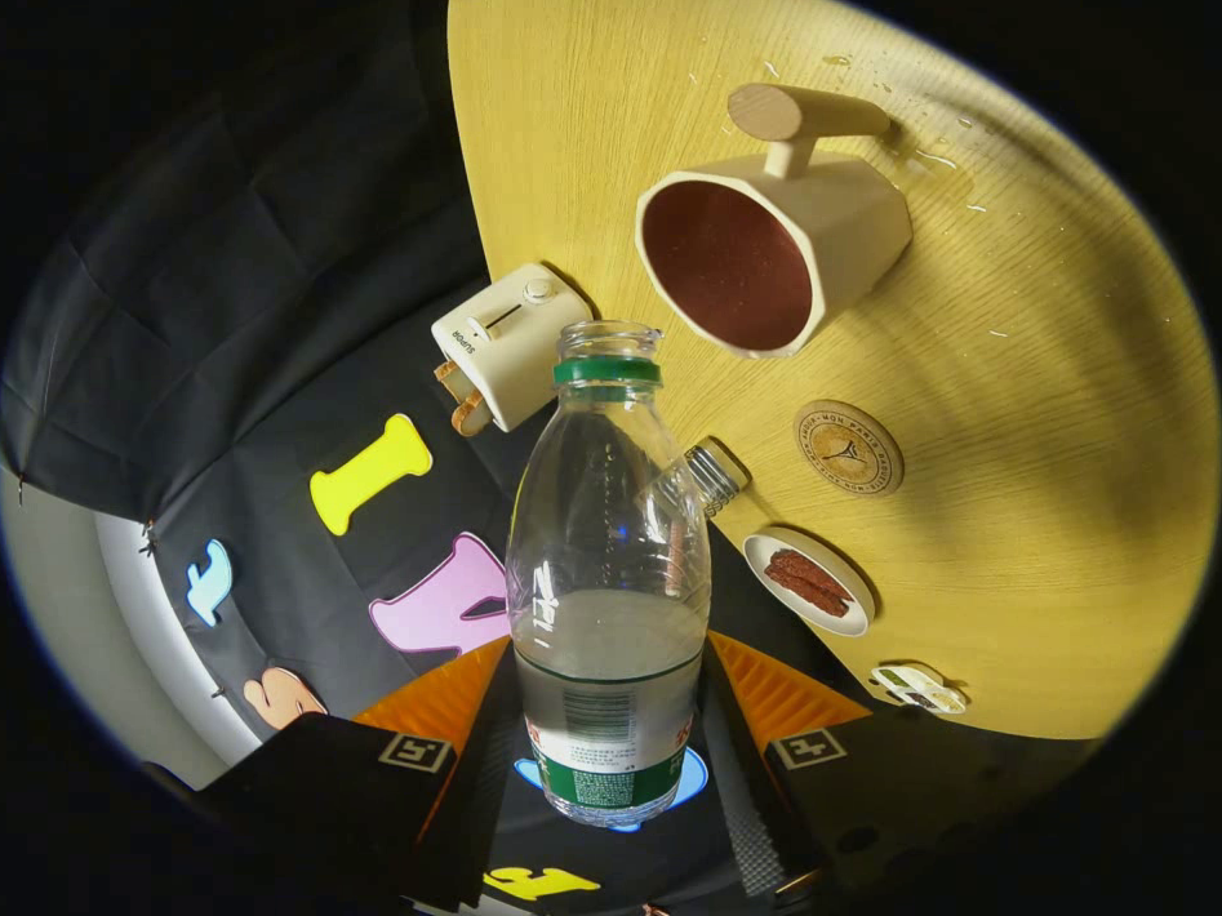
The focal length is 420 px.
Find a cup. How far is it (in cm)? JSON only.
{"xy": [740, 275], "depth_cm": 16.3}
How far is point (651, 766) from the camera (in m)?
0.104
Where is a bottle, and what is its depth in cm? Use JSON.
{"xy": [608, 537], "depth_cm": 10.3}
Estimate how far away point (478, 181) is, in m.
0.401
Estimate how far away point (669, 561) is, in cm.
10.7
